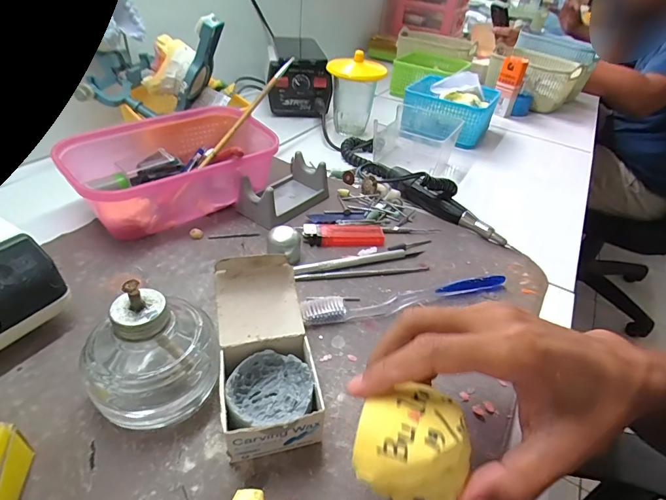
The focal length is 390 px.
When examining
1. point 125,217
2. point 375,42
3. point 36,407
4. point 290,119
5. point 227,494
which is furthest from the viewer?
point 375,42

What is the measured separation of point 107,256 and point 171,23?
23.83 inches

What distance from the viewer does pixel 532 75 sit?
0.74 meters

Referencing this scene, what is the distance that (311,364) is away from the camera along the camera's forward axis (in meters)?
0.23

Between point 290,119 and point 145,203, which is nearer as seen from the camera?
point 145,203

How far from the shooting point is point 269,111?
629mm

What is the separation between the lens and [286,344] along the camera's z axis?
0.25 metres

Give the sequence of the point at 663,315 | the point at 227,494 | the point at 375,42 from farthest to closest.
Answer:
1. the point at 663,315
2. the point at 375,42
3. the point at 227,494

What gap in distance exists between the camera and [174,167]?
0.41 metres

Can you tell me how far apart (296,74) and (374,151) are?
18.9cm

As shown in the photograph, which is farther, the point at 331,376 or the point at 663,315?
the point at 663,315

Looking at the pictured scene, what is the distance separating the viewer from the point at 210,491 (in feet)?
0.68

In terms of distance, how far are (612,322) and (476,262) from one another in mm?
1406

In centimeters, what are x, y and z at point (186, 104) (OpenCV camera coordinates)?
(-17.0, -16.9, 45.3)

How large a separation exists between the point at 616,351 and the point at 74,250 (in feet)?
1.34

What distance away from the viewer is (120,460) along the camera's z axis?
0.21 m

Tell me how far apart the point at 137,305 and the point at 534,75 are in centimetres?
80.9

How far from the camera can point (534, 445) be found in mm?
183

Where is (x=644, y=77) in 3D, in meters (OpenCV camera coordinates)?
(0.707, -0.391, 0.885)

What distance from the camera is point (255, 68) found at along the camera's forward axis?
2.529ft

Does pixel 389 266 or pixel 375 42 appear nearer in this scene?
pixel 389 266

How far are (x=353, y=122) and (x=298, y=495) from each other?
511mm

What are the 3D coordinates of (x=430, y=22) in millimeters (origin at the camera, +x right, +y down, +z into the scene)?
(262, -614, 1053)
